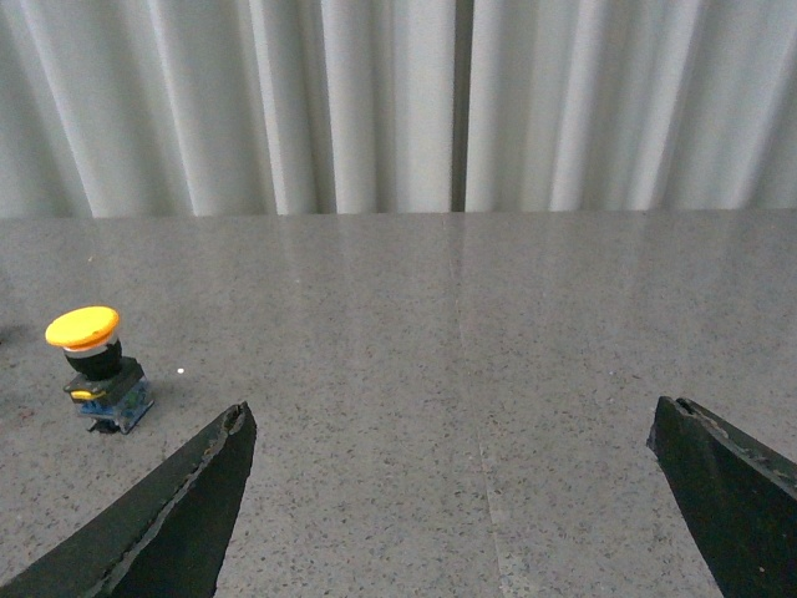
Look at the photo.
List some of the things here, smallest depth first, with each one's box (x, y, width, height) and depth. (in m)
small bottle with yellow lid: [45, 306, 108, 128], 0.301 m
white corrugated curtain: [0, 0, 797, 217], 0.627 m

